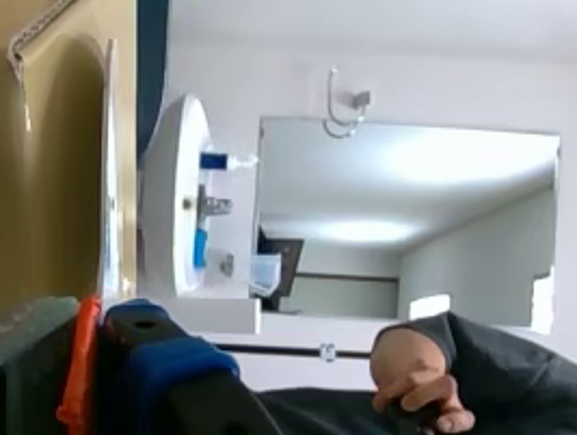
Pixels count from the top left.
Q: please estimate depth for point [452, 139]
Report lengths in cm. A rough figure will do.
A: 269 centimeters from the camera.
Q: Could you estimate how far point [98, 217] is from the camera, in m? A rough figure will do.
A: Close to 0.15 meters.
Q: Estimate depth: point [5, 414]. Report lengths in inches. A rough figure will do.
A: It's 4 inches away.
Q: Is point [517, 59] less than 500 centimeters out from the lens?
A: yes
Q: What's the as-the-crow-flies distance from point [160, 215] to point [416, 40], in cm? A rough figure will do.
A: They're about 93 centimeters apart.
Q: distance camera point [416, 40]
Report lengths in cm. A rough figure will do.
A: Depth: 261 centimeters.
